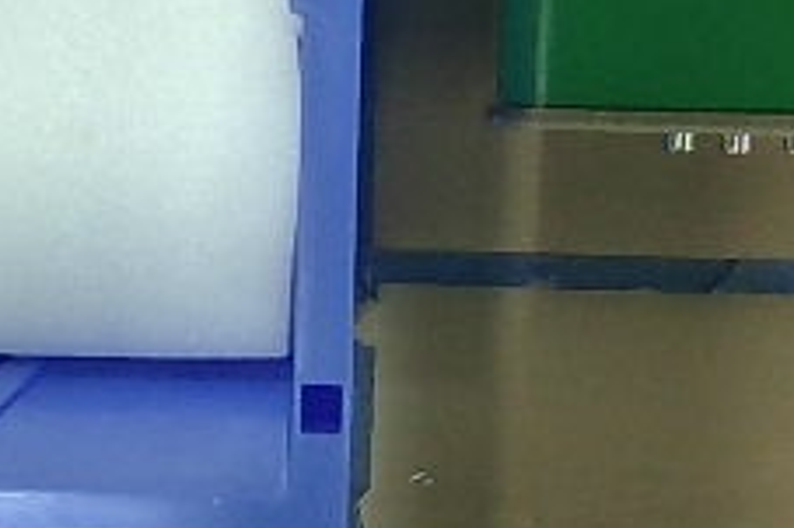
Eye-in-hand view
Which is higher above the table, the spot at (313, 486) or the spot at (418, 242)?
The spot at (313, 486)
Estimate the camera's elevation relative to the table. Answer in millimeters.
About 465 mm
